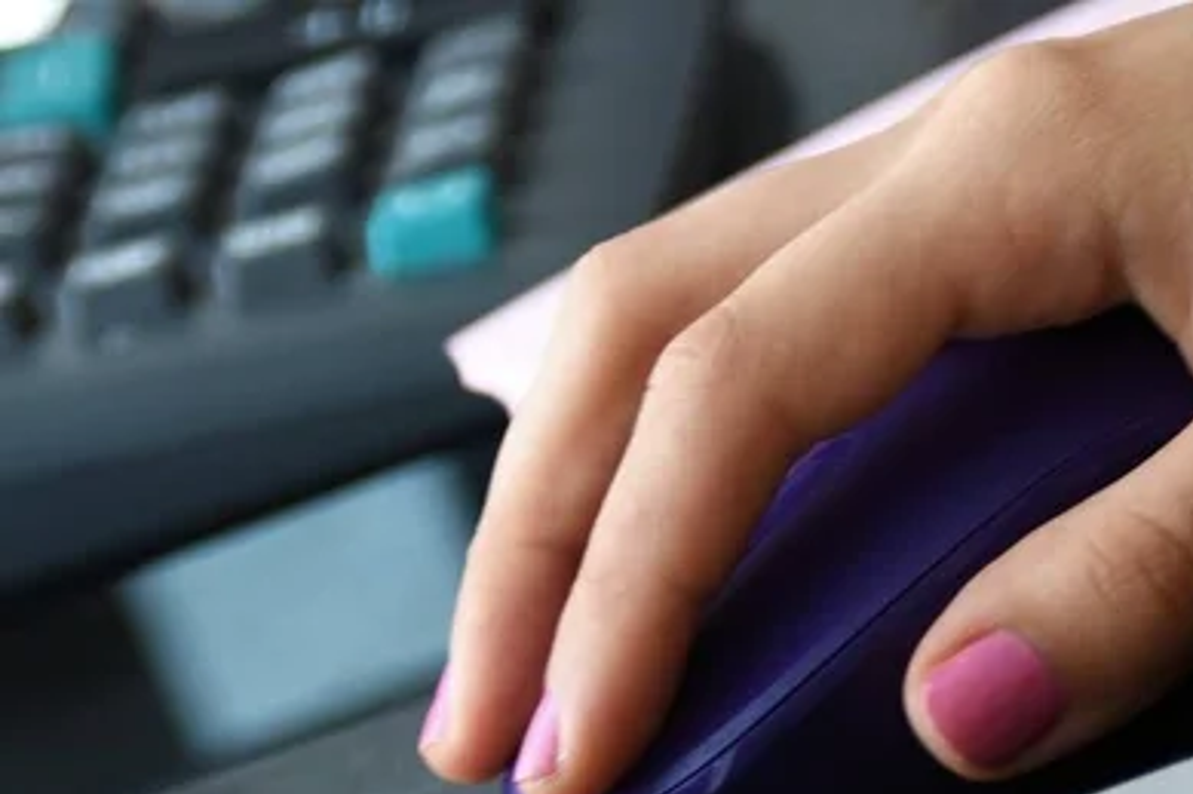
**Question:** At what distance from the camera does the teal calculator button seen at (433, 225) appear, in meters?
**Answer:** 0.452

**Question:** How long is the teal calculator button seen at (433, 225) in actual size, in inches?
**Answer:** 0.8

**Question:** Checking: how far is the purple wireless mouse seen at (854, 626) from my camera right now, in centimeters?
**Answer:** 33.7

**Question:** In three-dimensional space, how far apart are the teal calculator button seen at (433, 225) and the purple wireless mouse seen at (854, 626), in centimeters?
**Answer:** 14.2

